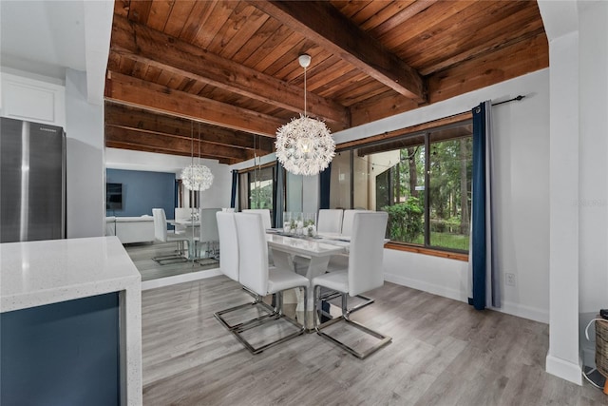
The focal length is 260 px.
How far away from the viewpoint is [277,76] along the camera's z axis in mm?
3207

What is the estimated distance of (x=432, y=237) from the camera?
3.48 metres

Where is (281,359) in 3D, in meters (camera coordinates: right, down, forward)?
(-0.16, 1.15, 1.93)

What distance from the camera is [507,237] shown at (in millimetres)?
2738

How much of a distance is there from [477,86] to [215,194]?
12.4 ft

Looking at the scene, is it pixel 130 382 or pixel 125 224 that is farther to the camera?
pixel 125 224

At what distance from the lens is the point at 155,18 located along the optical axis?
7.11ft

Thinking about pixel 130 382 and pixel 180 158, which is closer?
pixel 130 382

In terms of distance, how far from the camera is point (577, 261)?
169 cm

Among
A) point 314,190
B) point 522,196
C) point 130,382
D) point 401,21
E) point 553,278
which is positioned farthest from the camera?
point 314,190

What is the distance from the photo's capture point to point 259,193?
4902 mm

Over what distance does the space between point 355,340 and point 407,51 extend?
284 cm

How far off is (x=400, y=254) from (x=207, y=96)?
11.4 ft

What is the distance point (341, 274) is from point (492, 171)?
1.96 metres

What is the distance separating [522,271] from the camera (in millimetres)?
2650

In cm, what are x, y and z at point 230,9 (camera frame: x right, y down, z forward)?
(-57, -151, 204)

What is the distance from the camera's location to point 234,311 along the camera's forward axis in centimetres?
276

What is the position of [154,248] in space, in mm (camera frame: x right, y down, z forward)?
(-2073, 632, 3635)

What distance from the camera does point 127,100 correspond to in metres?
3.08

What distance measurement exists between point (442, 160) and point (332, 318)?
2387 millimetres

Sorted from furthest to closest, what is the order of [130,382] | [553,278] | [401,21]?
[401,21] > [553,278] > [130,382]

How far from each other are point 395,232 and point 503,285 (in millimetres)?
1443

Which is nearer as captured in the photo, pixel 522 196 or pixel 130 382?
pixel 130 382
